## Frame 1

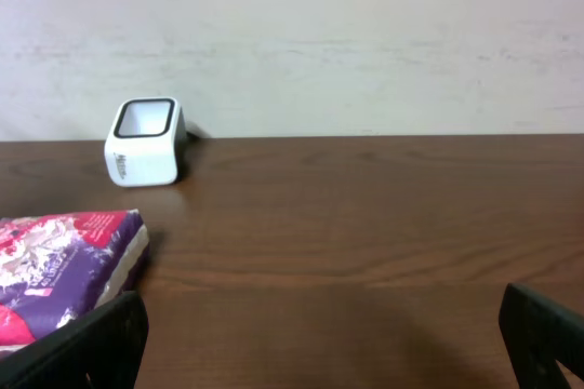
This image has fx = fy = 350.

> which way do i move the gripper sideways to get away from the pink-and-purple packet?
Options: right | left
right
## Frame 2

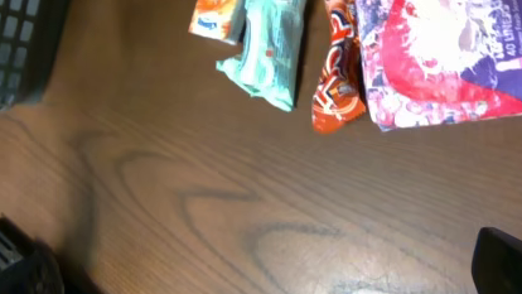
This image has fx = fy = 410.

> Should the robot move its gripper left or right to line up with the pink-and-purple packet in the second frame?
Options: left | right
right
